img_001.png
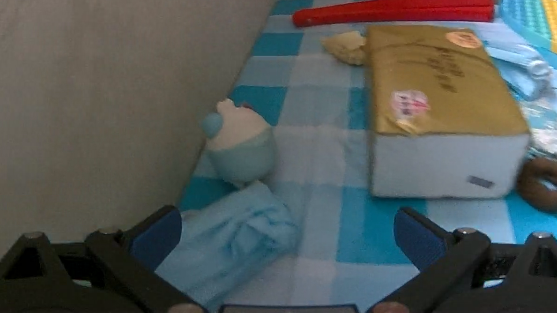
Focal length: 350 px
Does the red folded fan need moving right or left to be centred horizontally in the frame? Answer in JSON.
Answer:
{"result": "left"}
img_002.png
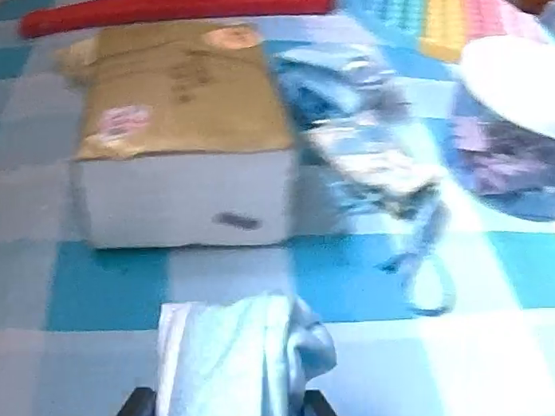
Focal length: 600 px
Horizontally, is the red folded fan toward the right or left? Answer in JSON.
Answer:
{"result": "left"}
